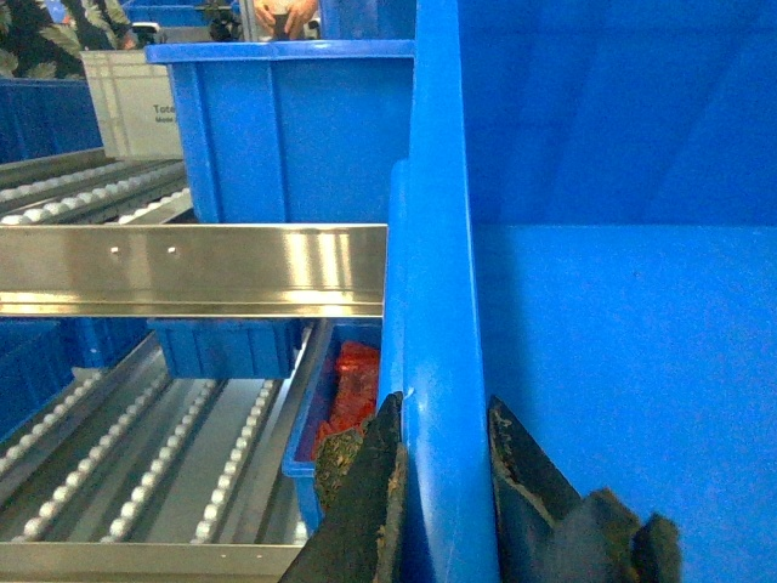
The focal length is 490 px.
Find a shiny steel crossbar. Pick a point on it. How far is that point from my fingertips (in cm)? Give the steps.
Where the fingertips would meet: at (443, 414), depth: about 10.0 cm
Shiny steel crossbar: at (193, 266), depth: about 46.9 cm
Forward = object depth - fingertip depth = 46.9 - 10.0 = 36.9 cm
Right of the fingertips: about -20.7 cm
Down from the fingertips: about -5.8 cm
Distance = sqrt(forward^2 + right^2 + down^2) = sqrt(36.9^2 + (-20.7)^2 + (-5.8)^2) = 42.7 cm
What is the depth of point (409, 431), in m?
0.085
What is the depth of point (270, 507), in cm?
86.8
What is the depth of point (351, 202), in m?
0.475
